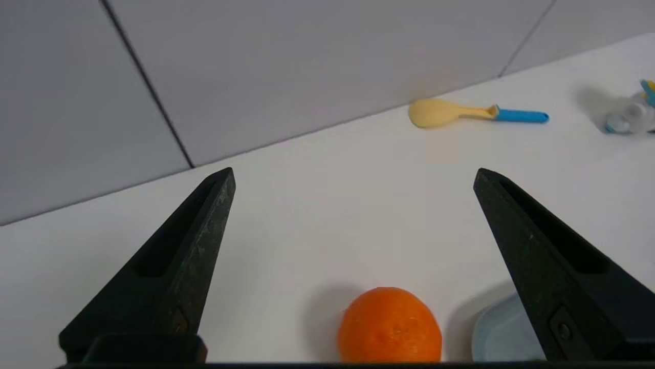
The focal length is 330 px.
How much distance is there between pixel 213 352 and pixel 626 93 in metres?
0.602

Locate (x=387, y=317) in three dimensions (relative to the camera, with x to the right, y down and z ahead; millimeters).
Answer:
(42, 90, 226)

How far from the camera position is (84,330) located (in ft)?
0.204

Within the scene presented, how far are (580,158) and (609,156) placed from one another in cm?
3.9

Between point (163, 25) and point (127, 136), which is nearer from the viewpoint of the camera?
point (163, 25)

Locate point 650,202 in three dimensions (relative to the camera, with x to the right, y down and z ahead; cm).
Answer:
(36.6, 1.8, 37.0)

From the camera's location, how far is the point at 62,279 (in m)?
0.286

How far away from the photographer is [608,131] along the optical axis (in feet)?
1.365

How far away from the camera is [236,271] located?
301mm

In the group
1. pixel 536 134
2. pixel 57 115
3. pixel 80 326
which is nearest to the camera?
pixel 80 326

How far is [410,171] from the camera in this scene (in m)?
0.365

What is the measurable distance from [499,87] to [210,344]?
0.452 m

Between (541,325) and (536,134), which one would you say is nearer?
(541,325)

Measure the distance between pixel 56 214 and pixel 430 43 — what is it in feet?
1.311

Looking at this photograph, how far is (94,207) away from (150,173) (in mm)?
61

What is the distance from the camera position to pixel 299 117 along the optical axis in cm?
34.5

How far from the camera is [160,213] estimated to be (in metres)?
0.321

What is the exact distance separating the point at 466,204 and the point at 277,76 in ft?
0.766

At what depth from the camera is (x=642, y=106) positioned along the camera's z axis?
1.236 feet

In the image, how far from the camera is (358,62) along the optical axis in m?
0.310

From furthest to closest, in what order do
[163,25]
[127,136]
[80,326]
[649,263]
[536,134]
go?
1. [536,134]
2. [649,263]
3. [127,136]
4. [163,25]
5. [80,326]

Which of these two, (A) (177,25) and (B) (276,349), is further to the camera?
(B) (276,349)

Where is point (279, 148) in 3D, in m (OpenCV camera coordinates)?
(-0.052, -0.042, 0.367)
